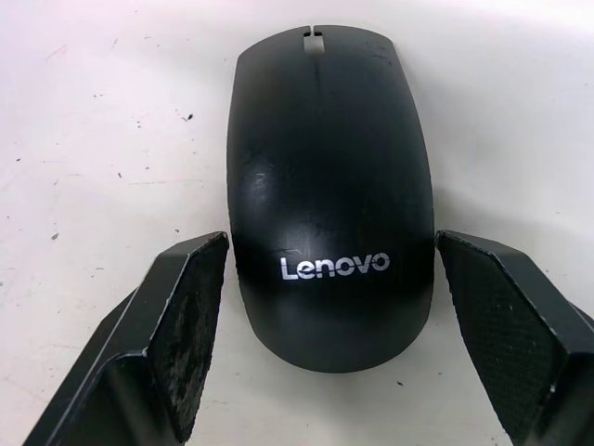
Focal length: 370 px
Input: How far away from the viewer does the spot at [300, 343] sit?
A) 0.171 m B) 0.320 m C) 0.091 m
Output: C
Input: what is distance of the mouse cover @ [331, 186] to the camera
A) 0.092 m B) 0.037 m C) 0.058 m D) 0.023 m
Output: A
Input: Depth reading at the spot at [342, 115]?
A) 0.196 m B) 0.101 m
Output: B
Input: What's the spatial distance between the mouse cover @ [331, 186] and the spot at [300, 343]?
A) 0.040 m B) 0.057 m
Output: A
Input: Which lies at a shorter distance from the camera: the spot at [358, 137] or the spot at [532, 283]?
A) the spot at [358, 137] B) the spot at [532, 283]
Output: B
